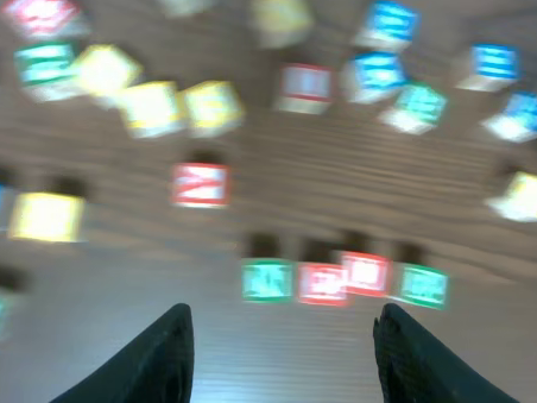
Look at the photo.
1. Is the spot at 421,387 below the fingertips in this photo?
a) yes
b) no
a
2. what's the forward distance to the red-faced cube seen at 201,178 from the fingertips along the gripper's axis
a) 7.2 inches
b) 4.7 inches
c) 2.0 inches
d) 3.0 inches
a
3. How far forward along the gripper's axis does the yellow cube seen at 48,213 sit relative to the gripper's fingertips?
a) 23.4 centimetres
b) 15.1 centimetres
b
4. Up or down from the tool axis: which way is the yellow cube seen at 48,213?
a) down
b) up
a
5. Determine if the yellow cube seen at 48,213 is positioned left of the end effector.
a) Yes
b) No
a
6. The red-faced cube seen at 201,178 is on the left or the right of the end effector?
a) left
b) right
a
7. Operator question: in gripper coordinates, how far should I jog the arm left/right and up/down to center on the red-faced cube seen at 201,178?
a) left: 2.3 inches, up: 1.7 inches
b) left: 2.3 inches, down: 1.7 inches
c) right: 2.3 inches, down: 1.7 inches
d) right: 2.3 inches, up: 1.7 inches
b
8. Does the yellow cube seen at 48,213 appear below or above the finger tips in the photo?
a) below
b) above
b
